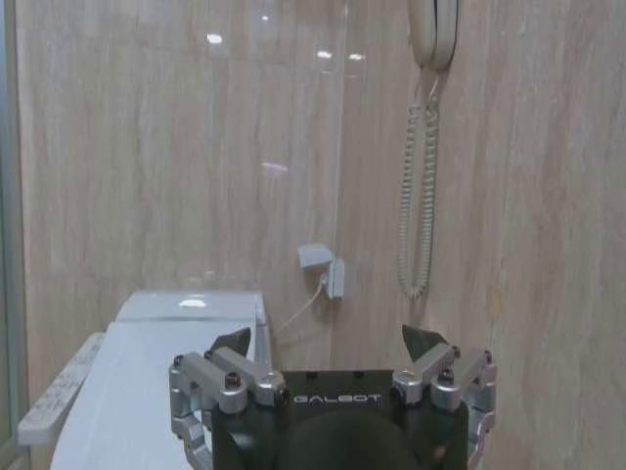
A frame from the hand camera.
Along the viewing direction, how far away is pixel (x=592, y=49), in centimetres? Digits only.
32.5
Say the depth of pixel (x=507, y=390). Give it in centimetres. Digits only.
40.8
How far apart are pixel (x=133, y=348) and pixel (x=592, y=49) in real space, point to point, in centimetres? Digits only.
94.0
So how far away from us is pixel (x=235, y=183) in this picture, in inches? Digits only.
44.8
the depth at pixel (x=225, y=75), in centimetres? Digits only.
110.3
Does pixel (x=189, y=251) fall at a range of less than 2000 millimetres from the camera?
yes
